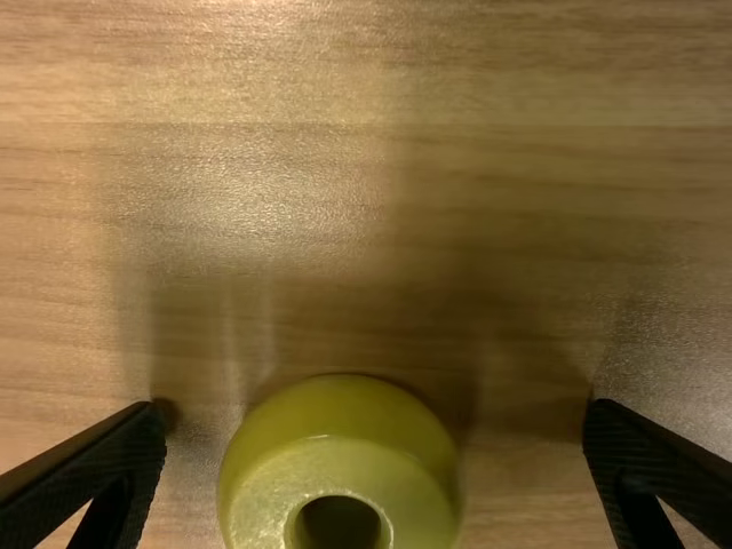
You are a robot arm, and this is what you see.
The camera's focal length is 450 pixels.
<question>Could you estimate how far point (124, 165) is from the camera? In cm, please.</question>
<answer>From the lens, point (124, 165) is about 8.0 cm away.</answer>
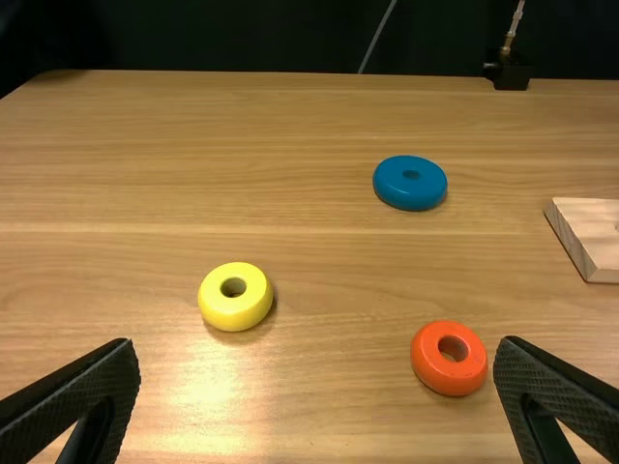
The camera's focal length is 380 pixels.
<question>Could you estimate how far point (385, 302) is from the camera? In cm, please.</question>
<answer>From the lens, point (385, 302) is about 26.0 cm away.</answer>
